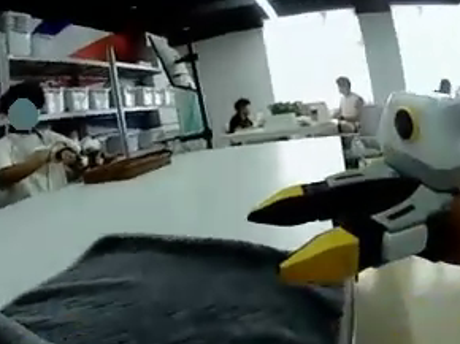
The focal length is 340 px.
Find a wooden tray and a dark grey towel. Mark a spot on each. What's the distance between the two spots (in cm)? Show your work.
Wooden tray: pixel (129, 168), depth ≈ 125.5 cm
Dark grey towel: pixel (181, 311), depth ≈ 28.4 cm
Offset in the image plane ≈ 33.6 cm
Depth offset = 125.5 - 28.4 = 97.1 cm
Distance = √(offset in the image plane² + depth offset²) = √(33.6² + 97.1²) = 102.7 cm
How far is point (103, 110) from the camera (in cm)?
337.3
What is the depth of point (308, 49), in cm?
468.7
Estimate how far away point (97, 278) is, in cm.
37.4
